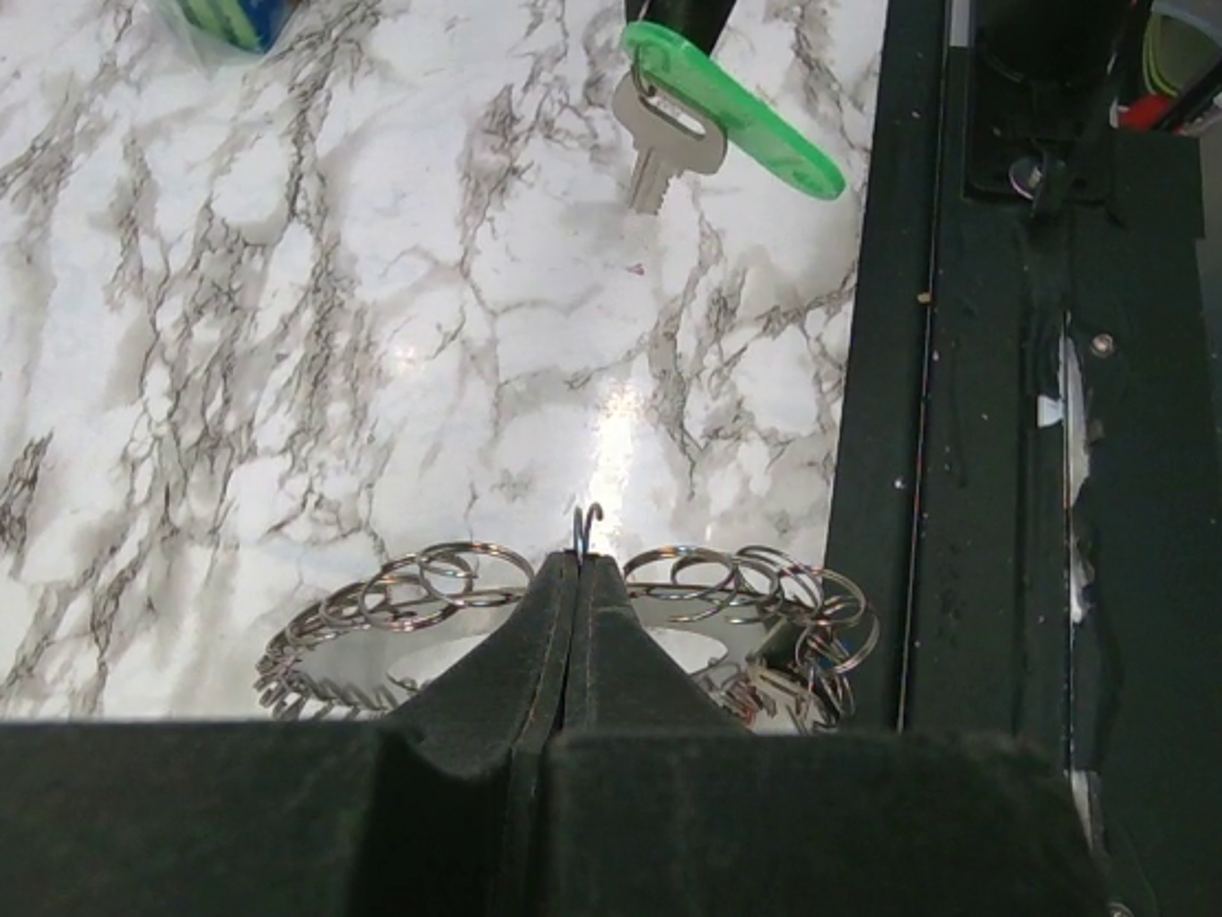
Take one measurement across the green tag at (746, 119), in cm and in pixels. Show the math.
Actual span: about 4.6 cm
Edges: (626, 28), (840, 190)
Apparent span = sqrt((840 - 626)^2 + (190 - 28)^2) = 268 px
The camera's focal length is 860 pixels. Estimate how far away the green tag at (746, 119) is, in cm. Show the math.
Distance from the camera = focal length * actual span / apparent span = 860 * 4.6 / 268 = 14.8 cm
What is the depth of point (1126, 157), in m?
0.438
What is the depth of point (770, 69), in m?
0.486
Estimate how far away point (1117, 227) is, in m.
0.421
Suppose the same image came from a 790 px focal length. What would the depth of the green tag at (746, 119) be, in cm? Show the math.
Distance from the camera = focal length * actual span / apparent span = 790 * 4.6 / 268 = 13.6 cm
